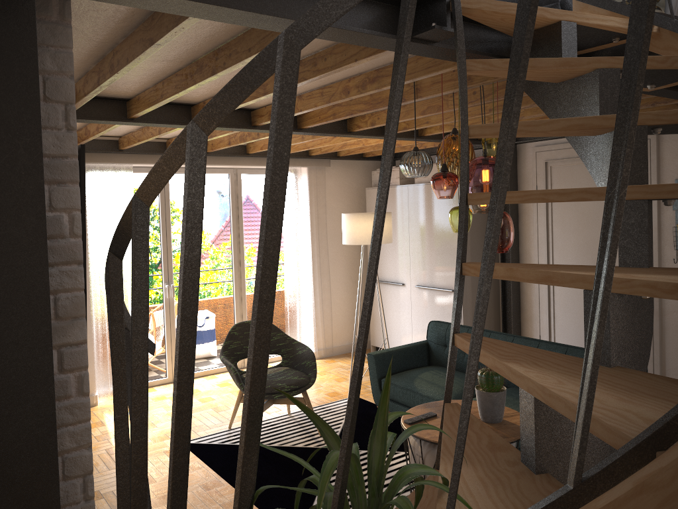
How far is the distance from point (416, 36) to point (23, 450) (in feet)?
5.69

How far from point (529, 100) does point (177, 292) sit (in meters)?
4.06

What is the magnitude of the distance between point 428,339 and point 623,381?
12.2ft

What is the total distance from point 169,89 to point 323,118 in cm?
135

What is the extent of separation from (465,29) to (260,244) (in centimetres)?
167

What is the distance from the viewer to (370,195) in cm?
698

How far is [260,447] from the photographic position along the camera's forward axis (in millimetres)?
4387

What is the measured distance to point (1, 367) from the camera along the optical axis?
1373 mm

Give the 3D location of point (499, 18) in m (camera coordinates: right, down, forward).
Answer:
(0.59, -0.78, 2.17)

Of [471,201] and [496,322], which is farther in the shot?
[496,322]

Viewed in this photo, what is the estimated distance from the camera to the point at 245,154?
623cm

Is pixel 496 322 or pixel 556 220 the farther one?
pixel 496 322

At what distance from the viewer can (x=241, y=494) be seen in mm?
1113

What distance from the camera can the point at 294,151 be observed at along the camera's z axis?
6198 mm

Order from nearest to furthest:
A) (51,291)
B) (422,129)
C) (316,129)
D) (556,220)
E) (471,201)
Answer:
(51,291), (471,201), (316,129), (422,129), (556,220)

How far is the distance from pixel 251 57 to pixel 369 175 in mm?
5050

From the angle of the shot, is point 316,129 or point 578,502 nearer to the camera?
point 578,502

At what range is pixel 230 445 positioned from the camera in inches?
175

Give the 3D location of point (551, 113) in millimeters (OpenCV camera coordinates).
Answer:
(823, -450, 2269)

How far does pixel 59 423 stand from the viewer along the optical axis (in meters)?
1.55

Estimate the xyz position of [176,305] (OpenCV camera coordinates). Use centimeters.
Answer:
(-171, 80, 617)

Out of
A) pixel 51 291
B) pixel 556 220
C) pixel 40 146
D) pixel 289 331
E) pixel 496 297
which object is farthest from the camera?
pixel 289 331

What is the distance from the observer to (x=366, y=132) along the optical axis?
4881mm
